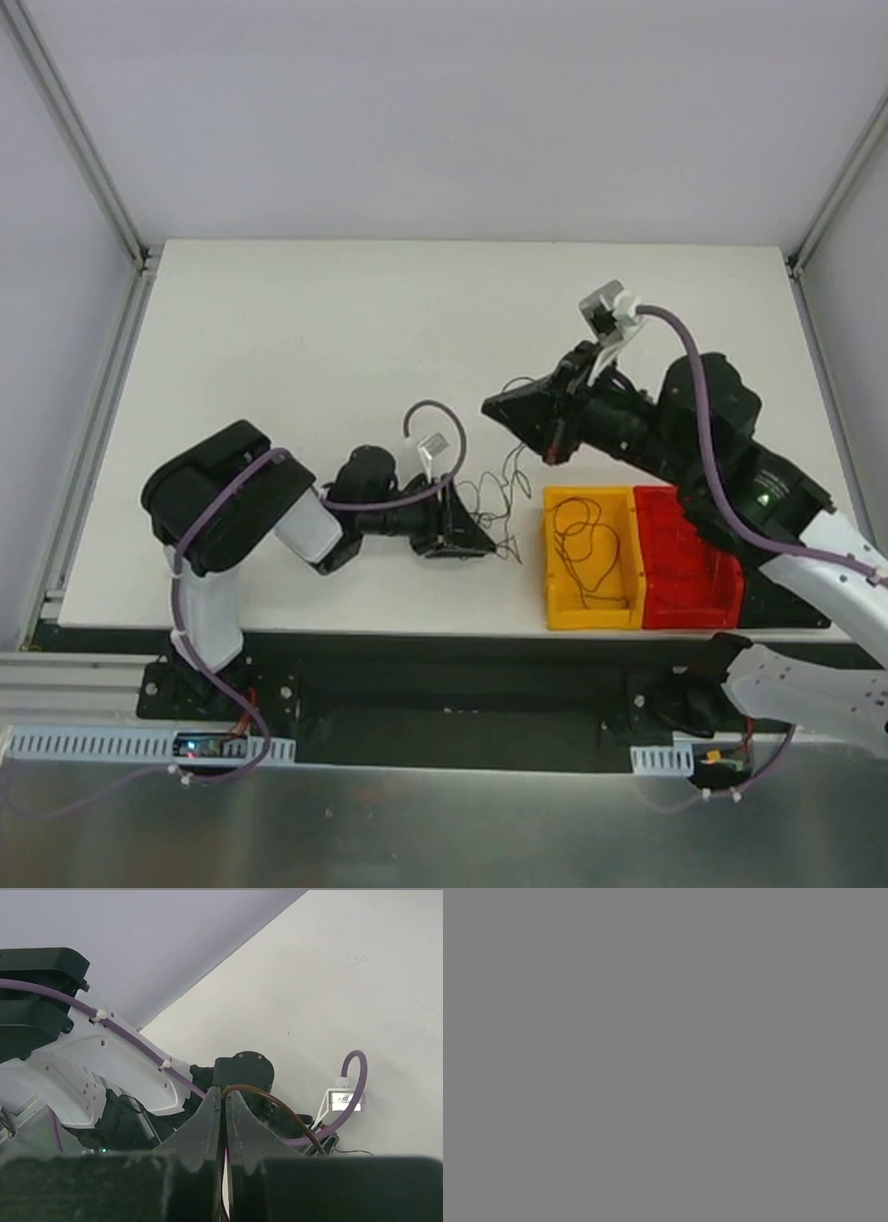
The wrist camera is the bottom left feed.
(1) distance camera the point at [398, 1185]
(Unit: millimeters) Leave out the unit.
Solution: 31
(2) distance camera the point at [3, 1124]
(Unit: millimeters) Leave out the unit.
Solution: 754
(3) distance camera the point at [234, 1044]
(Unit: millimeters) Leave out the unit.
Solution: 634
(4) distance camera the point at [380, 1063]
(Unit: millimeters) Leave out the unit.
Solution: 493
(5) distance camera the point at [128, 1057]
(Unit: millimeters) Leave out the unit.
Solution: 324
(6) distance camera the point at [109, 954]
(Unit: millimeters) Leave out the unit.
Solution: 714
